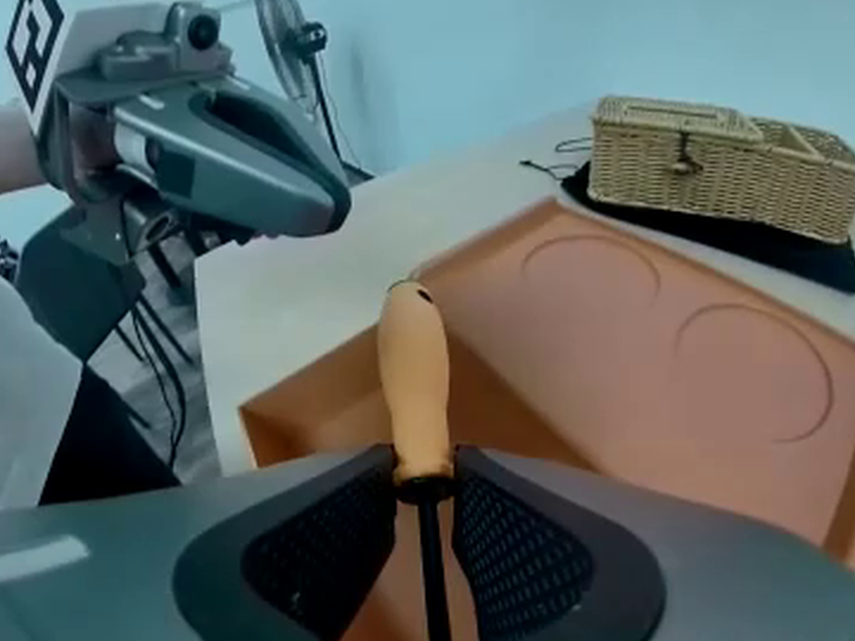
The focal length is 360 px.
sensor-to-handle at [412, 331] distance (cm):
13.4
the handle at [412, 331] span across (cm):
2.3
